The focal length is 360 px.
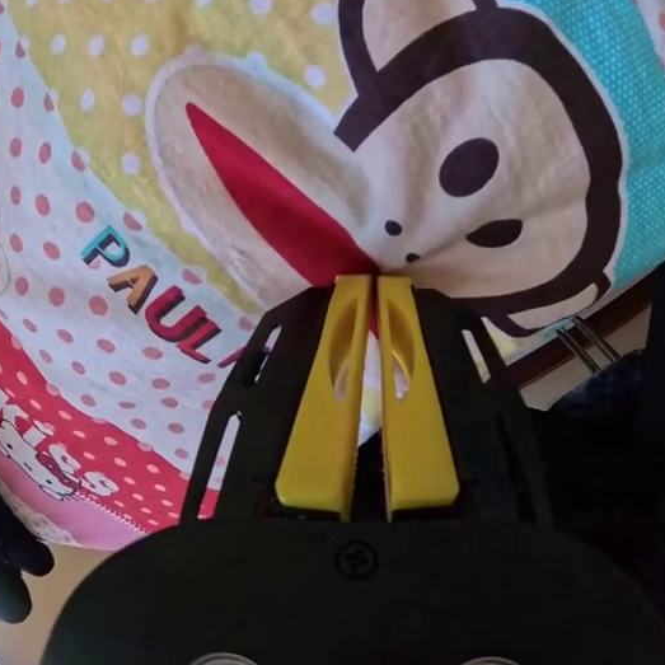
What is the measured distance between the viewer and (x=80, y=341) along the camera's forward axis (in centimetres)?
15.3

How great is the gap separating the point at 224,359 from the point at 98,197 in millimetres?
87

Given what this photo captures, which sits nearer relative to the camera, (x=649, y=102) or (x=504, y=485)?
(x=504, y=485)

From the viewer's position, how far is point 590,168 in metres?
0.113

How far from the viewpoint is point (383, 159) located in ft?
0.380

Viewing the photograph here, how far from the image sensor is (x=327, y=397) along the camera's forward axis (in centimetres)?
8.5

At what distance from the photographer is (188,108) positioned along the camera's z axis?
10.4 cm

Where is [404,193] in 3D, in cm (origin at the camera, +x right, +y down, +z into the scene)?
(2.6, -5.0, 12.3)

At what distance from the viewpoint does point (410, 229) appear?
5.20 inches

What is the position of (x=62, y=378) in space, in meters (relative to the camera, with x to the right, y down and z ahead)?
(-0.146, 0.029, 0.166)

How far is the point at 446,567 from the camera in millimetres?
49

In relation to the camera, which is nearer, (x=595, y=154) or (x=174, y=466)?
(x=595, y=154)

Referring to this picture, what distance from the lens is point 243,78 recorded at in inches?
3.95

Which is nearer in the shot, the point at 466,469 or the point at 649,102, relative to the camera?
the point at 466,469

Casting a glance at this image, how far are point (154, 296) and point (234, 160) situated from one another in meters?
0.067

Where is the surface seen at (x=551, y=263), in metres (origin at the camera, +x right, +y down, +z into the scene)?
(0.100, -0.029, 0.143)

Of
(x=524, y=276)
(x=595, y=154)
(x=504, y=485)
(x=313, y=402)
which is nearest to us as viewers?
(x=504, y=485)

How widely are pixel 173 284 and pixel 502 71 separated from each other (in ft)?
0.494

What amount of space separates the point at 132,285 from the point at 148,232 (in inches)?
0.99

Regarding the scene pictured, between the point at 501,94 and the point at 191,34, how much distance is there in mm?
112

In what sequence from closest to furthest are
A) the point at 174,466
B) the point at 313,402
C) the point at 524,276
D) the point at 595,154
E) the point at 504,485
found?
1. the point at 504,485
2. the point at 313,402
3. the point at 595,154
4. the point at 524,276
5. the point at 174,466

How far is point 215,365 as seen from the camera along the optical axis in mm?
164

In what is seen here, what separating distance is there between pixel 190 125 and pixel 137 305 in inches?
3.08
